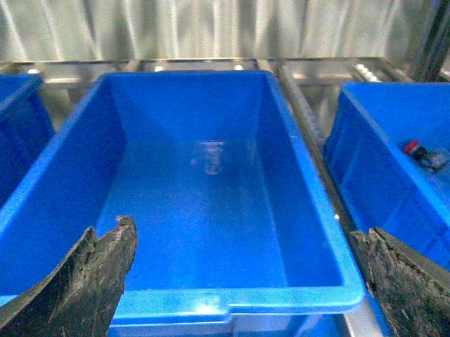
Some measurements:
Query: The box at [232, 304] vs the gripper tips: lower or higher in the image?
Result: lower
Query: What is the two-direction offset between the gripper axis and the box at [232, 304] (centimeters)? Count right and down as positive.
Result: (-0.2, 13.3)
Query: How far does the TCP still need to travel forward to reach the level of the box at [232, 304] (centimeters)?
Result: 6.3
